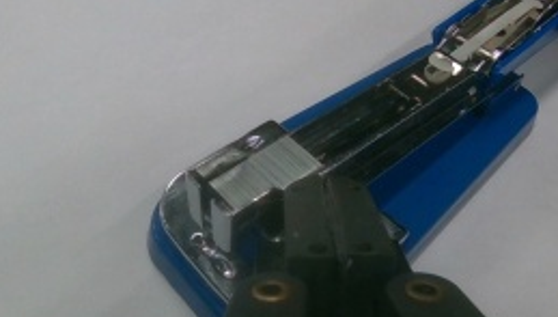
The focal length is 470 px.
Comparing the surface at (x=337, y=244) and the surface at (x=192, y=305), the smaller distance from the camera belongs to the surface at (x=337, y=244).
Depth-wise, of the surface at (x=225, y=31) and the surface at (x=313, y=182), the nearer is the surface at (x=313, y=182).
The photo places the surface at (x=444, y=5) at a depth of 8.6 inches.
Out of the surface at (x=1, y=270) and the surface at (x=201, y=188), the one further from the camera is the surface at (x=1, y=270).
A string stretched from the surface at (x=201, y=188) to the surface at (x=1, y=270) would measure 2.7 inches.
